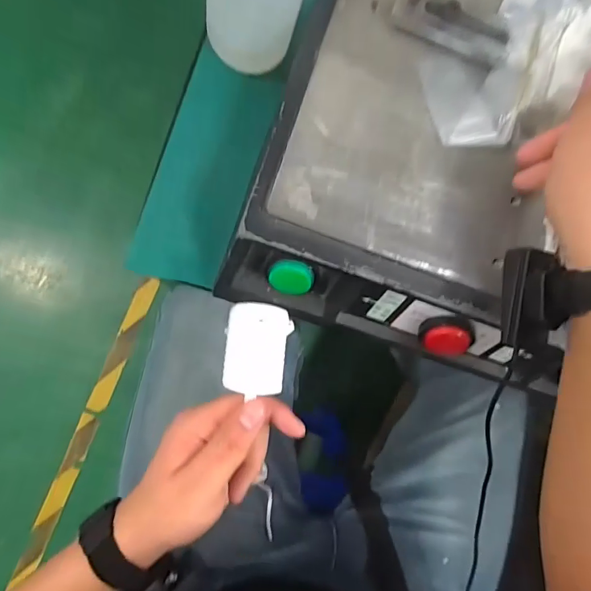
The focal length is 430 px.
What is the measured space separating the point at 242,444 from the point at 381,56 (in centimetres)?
28.9

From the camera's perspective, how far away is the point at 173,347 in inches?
16.86

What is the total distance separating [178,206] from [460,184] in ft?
0.756

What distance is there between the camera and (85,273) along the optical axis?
3.986 ft

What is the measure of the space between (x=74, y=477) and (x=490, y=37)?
1087 millimetres

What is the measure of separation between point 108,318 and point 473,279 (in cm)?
119.0

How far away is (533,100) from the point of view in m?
0.302

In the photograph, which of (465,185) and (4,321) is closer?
(465,185)

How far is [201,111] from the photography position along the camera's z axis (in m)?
0.373

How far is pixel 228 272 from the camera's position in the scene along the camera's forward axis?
353mm

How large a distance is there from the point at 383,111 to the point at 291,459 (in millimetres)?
362

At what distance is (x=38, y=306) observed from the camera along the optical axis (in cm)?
113.5

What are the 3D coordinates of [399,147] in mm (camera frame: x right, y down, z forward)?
(76, -108, 313)

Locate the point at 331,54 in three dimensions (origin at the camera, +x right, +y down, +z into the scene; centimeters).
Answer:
(2.6, -17.2, 30.5)

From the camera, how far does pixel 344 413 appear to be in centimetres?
96.1

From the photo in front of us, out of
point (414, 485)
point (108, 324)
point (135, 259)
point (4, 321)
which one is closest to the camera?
point (135, 259)

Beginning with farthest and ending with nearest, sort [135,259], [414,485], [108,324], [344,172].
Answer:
[108,324]
[414,485]
[135,259]
[344,172]

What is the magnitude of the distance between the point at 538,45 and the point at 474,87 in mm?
49

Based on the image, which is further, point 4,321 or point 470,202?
point 4,321

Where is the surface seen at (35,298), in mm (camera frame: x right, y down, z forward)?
(-686, 7, 1128)

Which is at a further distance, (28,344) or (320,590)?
(28,344)

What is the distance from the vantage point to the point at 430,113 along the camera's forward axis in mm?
317

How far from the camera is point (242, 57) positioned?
35.8cm
